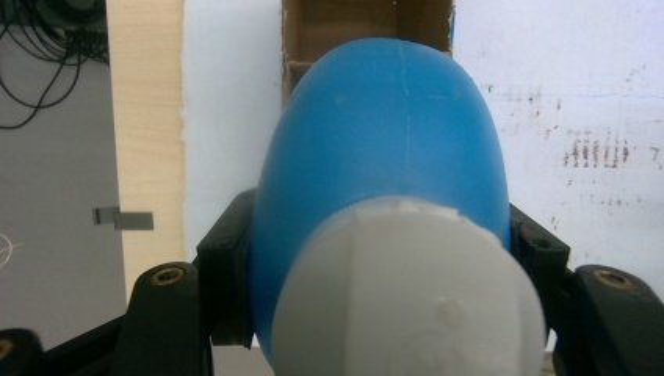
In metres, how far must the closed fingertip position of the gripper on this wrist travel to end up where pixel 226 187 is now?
0.291

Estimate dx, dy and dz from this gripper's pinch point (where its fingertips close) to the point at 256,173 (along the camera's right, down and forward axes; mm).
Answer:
(-93, -24, 260)

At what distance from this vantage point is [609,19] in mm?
352

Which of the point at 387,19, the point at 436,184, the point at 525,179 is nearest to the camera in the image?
the point at 436,184

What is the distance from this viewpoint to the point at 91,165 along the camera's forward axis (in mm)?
1033

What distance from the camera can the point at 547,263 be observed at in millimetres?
74

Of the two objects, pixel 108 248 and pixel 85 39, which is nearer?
pixel 85 39

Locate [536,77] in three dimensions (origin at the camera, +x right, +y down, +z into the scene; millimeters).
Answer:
(217, -118, 359)

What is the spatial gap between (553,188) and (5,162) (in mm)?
1412

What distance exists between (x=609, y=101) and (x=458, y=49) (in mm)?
177

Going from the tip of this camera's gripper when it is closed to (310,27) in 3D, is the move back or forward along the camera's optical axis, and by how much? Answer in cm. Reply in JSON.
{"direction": "forward", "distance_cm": 23.1}

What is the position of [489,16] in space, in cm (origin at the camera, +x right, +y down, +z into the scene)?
(16.2, -17.8, 34.9)

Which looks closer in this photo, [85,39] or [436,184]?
[436,184]

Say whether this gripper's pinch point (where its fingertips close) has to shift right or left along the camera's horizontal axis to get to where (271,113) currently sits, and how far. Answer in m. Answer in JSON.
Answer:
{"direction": "left", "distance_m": 0.074}

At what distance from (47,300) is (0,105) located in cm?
62.2

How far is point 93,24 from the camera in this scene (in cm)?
95.6

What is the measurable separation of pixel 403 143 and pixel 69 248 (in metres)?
1.335

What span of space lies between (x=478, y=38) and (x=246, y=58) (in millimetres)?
243

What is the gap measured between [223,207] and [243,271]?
319 mm

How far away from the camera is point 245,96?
1.183ft

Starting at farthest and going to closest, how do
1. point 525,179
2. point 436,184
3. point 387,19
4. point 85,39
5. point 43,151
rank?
point 43,151
point 85,39
point 525,179
point 387,19
point 436,184

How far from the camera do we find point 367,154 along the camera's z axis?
2.73 inches

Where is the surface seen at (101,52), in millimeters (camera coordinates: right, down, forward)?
(-668, -392, 973)

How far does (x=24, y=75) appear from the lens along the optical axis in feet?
3.267

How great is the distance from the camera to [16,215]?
1.056 meters

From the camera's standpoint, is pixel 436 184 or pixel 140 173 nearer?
pixel 436 184

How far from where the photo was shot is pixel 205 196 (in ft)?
1.239
